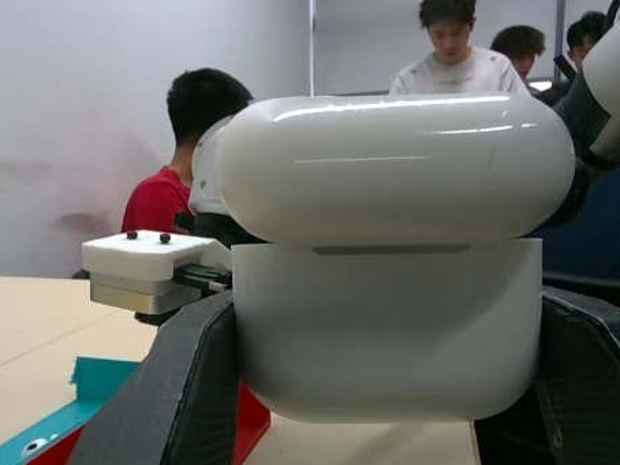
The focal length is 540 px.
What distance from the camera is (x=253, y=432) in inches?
13.08

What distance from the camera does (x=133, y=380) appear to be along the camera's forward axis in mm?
69

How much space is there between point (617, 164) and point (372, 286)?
30.3 centimetres

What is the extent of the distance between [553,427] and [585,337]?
18 millimetres

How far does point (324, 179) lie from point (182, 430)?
1.41 inches

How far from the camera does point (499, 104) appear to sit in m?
0.073

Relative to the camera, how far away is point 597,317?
2.93 inches

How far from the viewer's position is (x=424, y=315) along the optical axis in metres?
0.083

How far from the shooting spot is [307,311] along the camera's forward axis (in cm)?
8.4

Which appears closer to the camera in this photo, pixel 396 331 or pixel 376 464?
pixel 396 331

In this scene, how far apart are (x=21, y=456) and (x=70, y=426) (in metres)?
0.047

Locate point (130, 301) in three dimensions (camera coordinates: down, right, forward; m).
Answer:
(0.032, -0.082, 0.245)

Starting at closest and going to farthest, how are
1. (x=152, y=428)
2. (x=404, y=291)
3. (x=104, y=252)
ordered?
1. (x=152, y=428)
2. (x=404, y=291)
3. (x=104, y=252)

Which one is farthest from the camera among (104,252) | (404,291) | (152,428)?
(104,252)

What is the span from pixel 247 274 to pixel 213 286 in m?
0.159

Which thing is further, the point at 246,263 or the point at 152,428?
the point at 246,263

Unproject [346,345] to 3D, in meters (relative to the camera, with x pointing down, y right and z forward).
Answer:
(0.018, 0.005, 0.084)

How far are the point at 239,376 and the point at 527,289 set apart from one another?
4.9cm

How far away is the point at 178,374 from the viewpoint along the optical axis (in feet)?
0.228

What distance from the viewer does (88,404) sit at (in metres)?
0.382

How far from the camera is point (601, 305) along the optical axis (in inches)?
3.18

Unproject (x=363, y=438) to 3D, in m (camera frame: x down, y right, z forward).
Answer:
(0.131, 0.033, 0.335)

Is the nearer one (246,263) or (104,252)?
(246,263)
